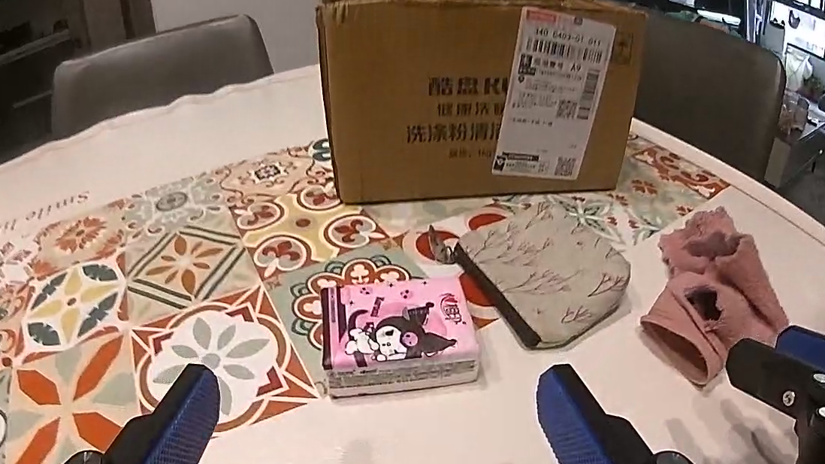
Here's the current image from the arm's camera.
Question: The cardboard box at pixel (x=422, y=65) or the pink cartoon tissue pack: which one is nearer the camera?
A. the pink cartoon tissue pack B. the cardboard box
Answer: A.

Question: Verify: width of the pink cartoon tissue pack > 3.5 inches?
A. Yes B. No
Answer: B.

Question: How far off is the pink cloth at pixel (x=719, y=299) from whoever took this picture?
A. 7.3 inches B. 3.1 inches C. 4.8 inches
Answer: A.

